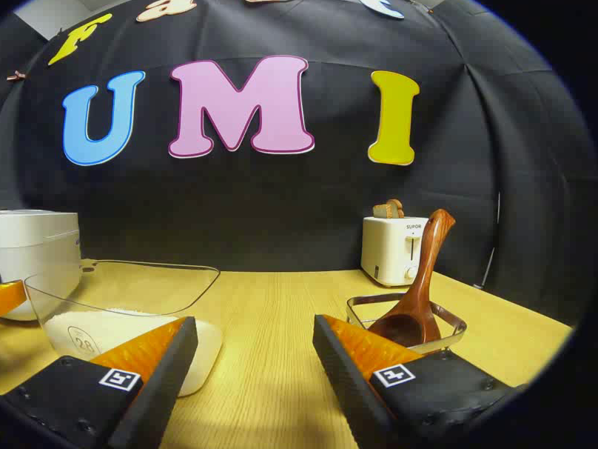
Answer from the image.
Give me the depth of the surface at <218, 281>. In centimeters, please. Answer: 52.6 centimeters
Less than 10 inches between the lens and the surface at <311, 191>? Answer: no
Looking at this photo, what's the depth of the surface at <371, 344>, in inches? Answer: 4.1 inches
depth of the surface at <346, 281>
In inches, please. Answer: 22.0 inches
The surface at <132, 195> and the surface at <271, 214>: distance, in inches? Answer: 14.9 inches
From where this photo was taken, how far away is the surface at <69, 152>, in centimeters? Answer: 41.1 centimeters
